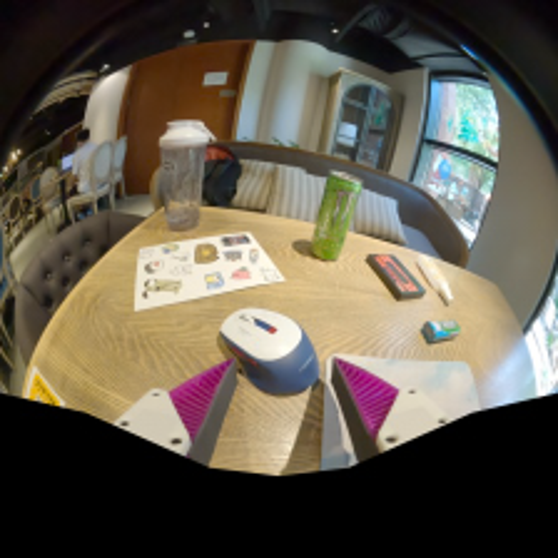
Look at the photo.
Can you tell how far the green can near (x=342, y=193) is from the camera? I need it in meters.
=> 0.308 meters
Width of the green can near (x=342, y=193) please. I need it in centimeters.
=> 4.9 centimeters
